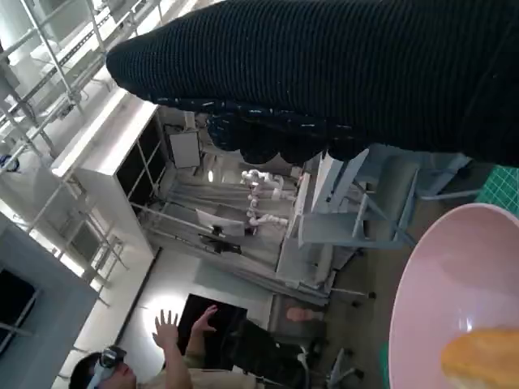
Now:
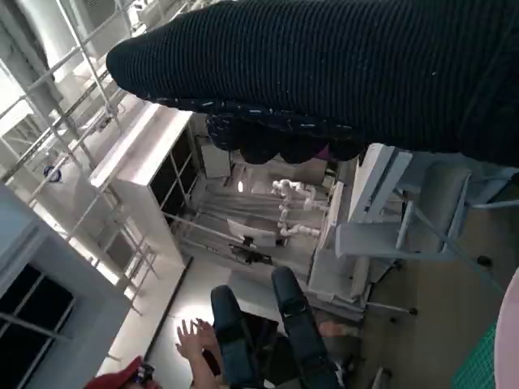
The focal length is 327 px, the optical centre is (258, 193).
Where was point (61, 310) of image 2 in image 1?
[22, 304]
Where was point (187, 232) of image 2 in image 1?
[156, 222]
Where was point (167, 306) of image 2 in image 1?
[135, 297]
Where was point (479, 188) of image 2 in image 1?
[431, 180]
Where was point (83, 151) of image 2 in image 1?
[43, 140]
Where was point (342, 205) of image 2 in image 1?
[308, 195]
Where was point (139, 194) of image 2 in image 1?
[105, 184]
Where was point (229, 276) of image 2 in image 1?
[199, 266]
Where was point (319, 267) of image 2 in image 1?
[285, 255]
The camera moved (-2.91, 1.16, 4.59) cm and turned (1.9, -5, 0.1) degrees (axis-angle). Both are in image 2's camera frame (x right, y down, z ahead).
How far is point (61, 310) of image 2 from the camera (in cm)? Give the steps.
Match in image 1: (22, 304)
Lens distortion: small
With the camera's turn undone = (22, 304) rotated by (-1.9, 5, -0.1) degrees = (61, 310)
Disparity in x = 61 - 61 = 0 px, too small to triangulate
Depth by eye ≈ 303.7 cm
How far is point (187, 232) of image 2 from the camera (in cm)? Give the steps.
Match in image 1: (156, 222)
Lens distortion: small
With the camera's turn undone = (156, 222) rotated by (-1.9, 5, -0.1) degrees = (186, 232)
Disparity in x = 186 - 187 = -1 px, too small to triangulate
Depth by eye ≈ 443.0 cm
